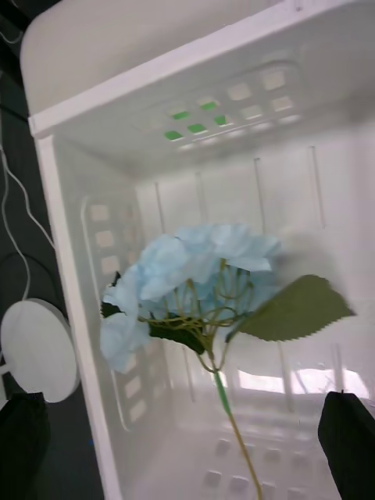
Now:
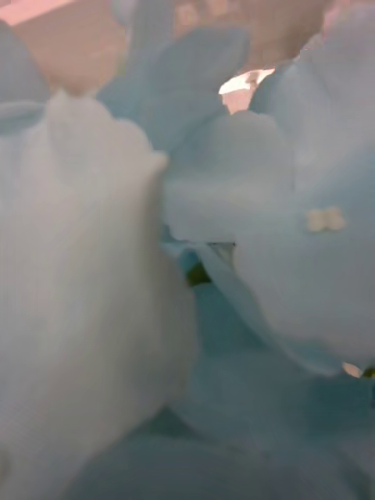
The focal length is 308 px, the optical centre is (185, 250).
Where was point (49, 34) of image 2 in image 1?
[106, 124]
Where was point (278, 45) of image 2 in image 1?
[346, 108]
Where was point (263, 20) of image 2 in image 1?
[330, 87]
